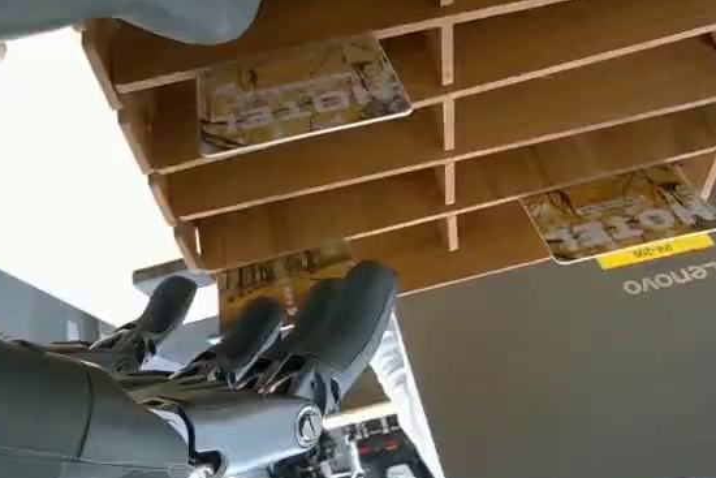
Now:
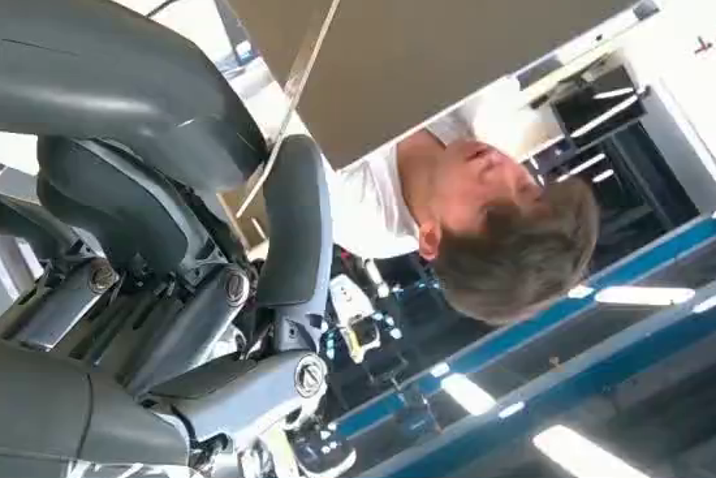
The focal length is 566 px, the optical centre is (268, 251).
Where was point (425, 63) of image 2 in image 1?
[594, 427]
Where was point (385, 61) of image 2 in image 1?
[547, 408]
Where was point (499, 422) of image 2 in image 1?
out of view
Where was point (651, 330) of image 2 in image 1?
out of view
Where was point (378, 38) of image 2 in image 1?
[542, 375]
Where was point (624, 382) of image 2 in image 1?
out of view
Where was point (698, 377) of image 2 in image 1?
out of view
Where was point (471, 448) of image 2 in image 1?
out of view
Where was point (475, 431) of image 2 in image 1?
out of view
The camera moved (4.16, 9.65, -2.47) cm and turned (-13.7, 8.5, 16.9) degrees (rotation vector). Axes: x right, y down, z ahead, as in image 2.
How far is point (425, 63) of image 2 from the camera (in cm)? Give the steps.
Same point in image 1: (594, 427)
Lens distortion: small
With the camera's turn undone = (594, 427) rotated by (13.7, -8.5, -16.9) degrees = (499, 201)
Shift in y = 201 - 63 = 138 px
Pixels from centre = 201 - 251 = -50 px
Depth = (focal length × move down - pixels from centre × move ahead) / shift = (566 × 9.65 - (-50) × (-2.47)) / 138 = (5461.9 - 123.5) / 138 = 5338.4 / 138 = 38.7 cm
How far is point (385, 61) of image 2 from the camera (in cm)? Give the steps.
Same point in image 1: (547, 408)
Lens distortion: small
With the camera's turn undone = (547, 408) rotated by (13.7, -8.5, -16.9) degrees = (457, 197)
Shift in y = 197 - 61 = 136 px
Pixels from centre = 197 - 251 = -54 px
Depth = (focal length × move down - pixels from centre × move ahead) / shift = (566 × 9.65 - (-54) × (-2.47)) / 136 = (5461.9 - 133.38) / 136 = 5328.52 / 136 = 39.2 cm
